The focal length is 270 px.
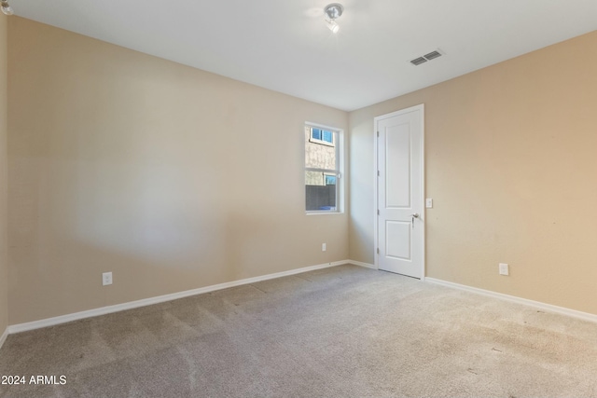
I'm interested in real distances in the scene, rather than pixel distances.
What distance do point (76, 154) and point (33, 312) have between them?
4.68ft

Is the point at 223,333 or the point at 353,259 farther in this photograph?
the point at 353,259

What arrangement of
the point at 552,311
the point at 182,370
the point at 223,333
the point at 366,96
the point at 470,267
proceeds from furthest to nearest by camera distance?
the point at 366,96
the point at 470,267
the point at 552,311
the point at 223,333
the point at 182,370

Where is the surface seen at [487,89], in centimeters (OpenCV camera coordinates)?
(219, -127, 318)

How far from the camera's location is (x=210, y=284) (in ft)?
10.9

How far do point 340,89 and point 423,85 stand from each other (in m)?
1.11

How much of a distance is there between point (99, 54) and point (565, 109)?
457 cm

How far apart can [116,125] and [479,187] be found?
4061 mm

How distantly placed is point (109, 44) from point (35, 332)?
271cm

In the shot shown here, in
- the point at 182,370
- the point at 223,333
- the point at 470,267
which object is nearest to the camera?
the point at 182,370

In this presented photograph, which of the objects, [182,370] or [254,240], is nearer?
[182,370]

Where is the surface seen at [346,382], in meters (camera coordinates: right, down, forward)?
(0.29, 1.10, 1.64)

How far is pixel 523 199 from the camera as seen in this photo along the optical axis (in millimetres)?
2918

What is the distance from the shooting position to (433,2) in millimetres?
2160

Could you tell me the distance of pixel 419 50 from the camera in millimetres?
2846

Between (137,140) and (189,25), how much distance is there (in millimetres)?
1246

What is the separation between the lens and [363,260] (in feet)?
15.1

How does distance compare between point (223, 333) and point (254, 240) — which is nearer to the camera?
point (223, 333)

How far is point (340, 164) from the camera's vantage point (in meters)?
4.84

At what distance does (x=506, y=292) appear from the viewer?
303 centimetres

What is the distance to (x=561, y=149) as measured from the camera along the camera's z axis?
269 cm

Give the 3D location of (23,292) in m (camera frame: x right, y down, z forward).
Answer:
(-2.34, 0.79, 2.33)

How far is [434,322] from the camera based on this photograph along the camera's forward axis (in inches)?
97.9
